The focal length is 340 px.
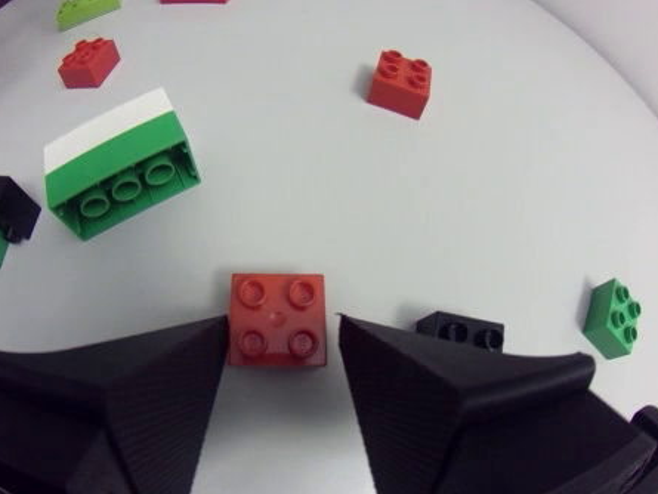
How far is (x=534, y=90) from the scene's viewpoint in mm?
219

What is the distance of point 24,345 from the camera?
3.92 inches

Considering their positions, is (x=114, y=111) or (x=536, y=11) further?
(x=536, y=11)

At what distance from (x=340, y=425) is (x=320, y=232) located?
78 millimetres

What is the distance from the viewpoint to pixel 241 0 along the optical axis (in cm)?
21.6

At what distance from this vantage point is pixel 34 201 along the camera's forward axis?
0.389ft

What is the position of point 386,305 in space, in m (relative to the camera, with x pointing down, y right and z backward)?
(0.023, 0.023, -0.133)

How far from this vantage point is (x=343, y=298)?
0.13 meters

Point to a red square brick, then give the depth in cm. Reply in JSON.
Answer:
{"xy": [275, 317], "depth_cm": 13.8}

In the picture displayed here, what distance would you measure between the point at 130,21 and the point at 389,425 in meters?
0.32

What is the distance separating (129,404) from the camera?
0.05 meters

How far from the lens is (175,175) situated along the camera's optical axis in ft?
0.45

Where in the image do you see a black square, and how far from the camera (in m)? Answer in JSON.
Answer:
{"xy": [462, 332], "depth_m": 0.113}

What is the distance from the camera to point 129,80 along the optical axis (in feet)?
0.54

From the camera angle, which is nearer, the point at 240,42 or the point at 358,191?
the point at 358,191

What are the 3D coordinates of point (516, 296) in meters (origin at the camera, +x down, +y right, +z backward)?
(0.024, 0.091, -0.143)

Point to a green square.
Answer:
[612, 317]

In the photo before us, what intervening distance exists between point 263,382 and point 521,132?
0.21 meters

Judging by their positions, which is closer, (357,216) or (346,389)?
(346,389)

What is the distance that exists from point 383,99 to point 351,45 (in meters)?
0.07
